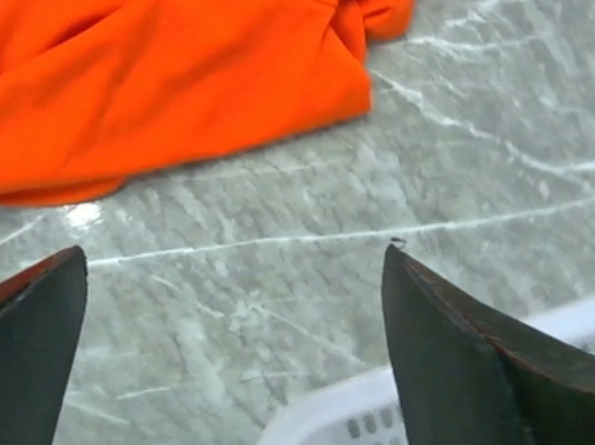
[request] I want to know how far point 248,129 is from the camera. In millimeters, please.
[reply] 322 millimeters
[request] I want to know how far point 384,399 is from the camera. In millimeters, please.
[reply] 238 millimeters
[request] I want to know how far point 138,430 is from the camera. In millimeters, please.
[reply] 337 millimeters
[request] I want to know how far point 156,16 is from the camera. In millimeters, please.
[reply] 284 millimeters
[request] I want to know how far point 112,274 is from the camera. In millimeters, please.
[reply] 337 millimeters
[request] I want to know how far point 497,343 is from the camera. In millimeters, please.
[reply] 91 millimeters
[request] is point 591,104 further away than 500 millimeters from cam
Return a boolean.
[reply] false
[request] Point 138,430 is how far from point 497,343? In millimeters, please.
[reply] 291 millimeters
